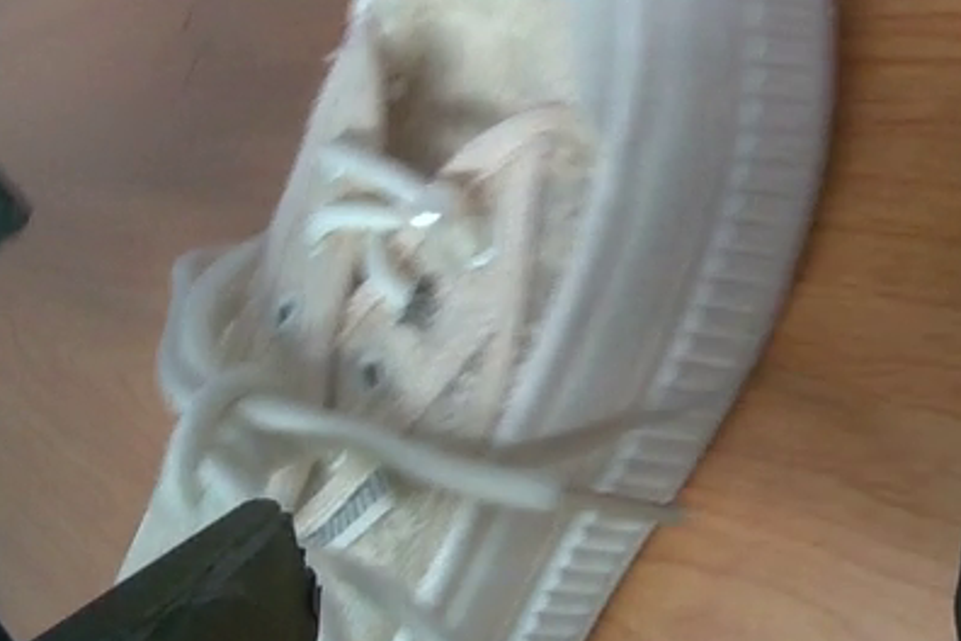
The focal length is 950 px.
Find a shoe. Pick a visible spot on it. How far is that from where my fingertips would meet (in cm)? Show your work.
Where the fingertips would meet: pixel (630, 551), depth ≈ 9.5 cm
Shoe: pixel (476, 355), depth ≈ 14.9 cm
Ahead = object depth − fingertip depth = 14.9 − 9.5 = 5.4 cm
Right of the fingertips ≈ -2.3 cm
Down from the fingertips ≈ -1.2 cm
Straight-line distance = √(ahead² + right² + down²) = √(5.4² + (-2.3)² + (-1.2)²) = 6.0 cm
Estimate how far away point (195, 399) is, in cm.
15.3
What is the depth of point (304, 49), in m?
0.30
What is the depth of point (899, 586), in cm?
14.4
